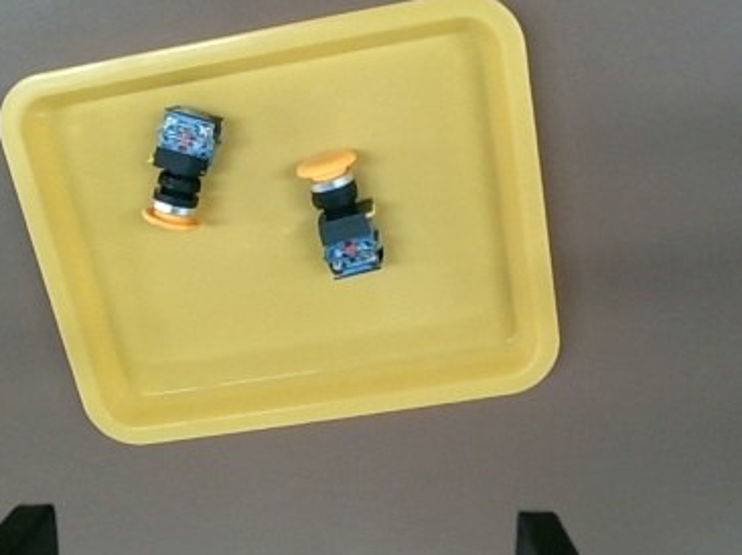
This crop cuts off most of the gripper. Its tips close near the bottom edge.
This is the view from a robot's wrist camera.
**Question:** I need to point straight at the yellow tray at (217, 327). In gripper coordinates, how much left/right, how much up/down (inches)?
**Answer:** Left: 3.1 inches, down: 1.8 inches

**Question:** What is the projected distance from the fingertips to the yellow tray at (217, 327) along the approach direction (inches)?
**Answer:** 15.6 inches

